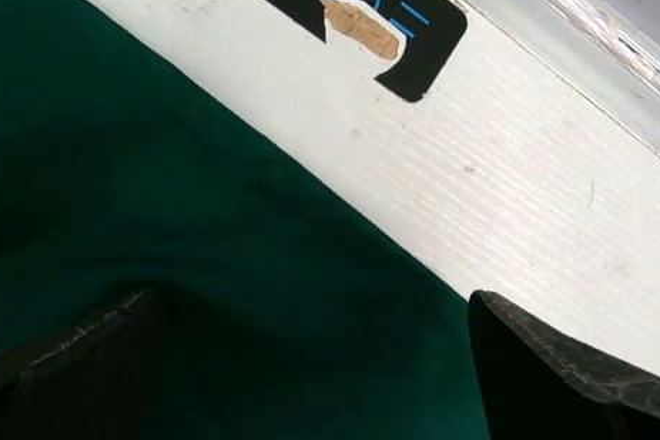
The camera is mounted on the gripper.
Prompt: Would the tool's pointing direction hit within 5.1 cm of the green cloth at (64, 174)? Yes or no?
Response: No.

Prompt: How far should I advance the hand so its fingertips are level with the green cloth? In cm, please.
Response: Approximately 2.0 cm.

